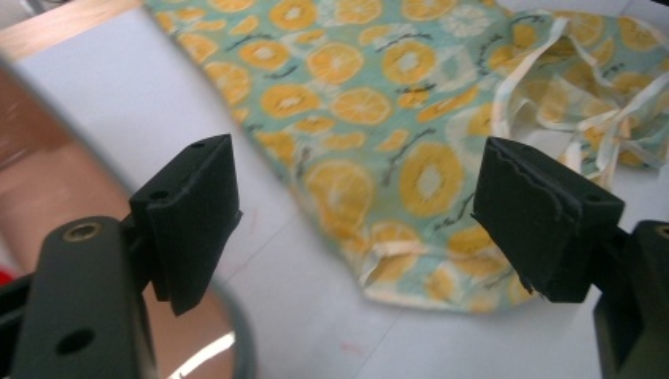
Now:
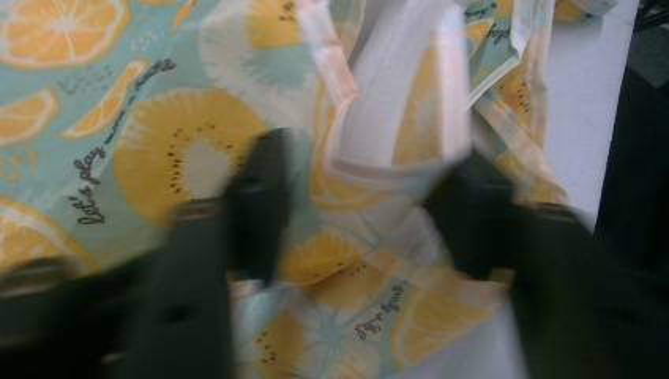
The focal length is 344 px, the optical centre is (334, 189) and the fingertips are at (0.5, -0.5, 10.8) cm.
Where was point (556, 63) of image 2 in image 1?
[623, 187]
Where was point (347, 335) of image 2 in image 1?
[478, 289]
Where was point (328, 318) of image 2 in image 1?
[467, 278]
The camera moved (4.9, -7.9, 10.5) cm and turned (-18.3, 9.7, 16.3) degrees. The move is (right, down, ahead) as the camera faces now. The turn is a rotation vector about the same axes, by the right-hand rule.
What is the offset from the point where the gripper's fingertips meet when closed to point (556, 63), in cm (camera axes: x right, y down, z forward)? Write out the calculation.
Match in image 1: (623, 187)
Lens distortion: small
Corrected for the turn = (623, 187) rotated by (18.3, -9.7, -16.3) degrees = (529, 8)
Disparity in y = 8 − 63 = -55 px
Pixels from centre = 8 − 189 = -181 px
Depth = (focal length × move down − pixels from centre × move ahead) ÷ disparity = (344 × (-7.9) − (-181) × 10.5) ÷ (-55) = (-2717.6 − (-1900.5)) ÷ (-55) = -817.1 ÷ (-55) = 14.9 cm
Right of the camera = (x − centre x) × depth ÷ focal length = (556 − 334) × 14.9 ÷ 344 = 9.6 cm
Down from the camera = (y − centre y) × depth ÷ focal length = (63 − 189) × 14.9 ÷ 344 = -5.5 cm
Offset = (right, down, depth) − fingertips = (9.6, -5.5, 14.9) − (0.5, -0.5, 10.8) = (9.1, -5.0, 4.1) cm
Between the fingers? no
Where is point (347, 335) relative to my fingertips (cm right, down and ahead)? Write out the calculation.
Match in image 1: (478, 289)
Lens distortion: small
Corrected for the turn = (478, 289) rotated by (18.3, -9.7, -16.3) degrees = (417, 143)
Disparity in y = 143 − 335 = -192 px
Pixels from centre = 143 − 189 = -46 px
Depth = (focal length × move down − pixels from centre × move ahead) ÷ disparity = (344 × (-7.9) − (-46) × 10.5) ÷ (-192) = (-2717.6 − (-483)) ÷ (-192) = -2234.6 ÷ (-192) = 11.6 cm
Right of the camera = (x − centre x) × depth ÷ focal length = (347 − 334) × 11.6 ÷ 344 = 0.4 cm
Down from the camera = (y − centre y) × depth ÷ focal length = (335 − 189) × 11.6 ÷ 344 = 4.9 cm
Offset = (right, down, depth) − fingertips = (0.4, 4.9, 11.6) − (0.5, -0.5, 10.8) = (-0.1, 5.4, 0.8) cm
Between the fingers? no
